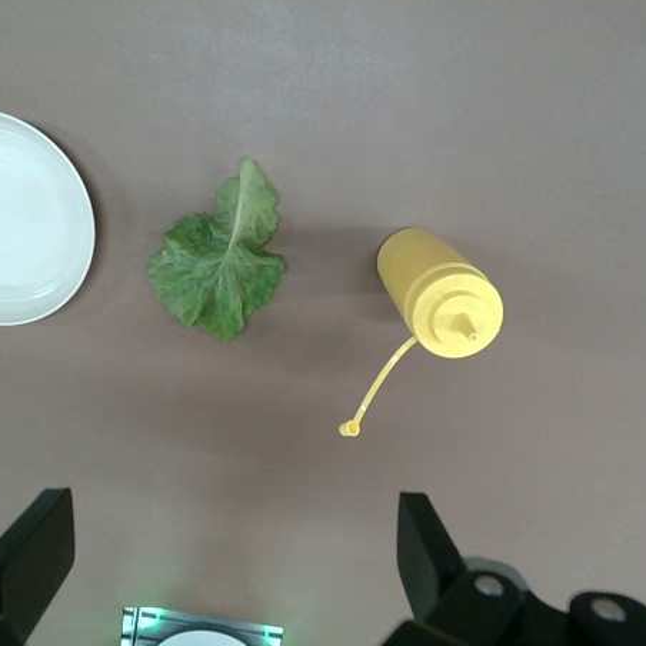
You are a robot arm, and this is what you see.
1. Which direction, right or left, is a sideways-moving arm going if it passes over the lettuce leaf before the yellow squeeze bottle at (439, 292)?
Right.
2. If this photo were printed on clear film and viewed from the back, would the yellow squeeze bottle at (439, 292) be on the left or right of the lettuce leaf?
Left.
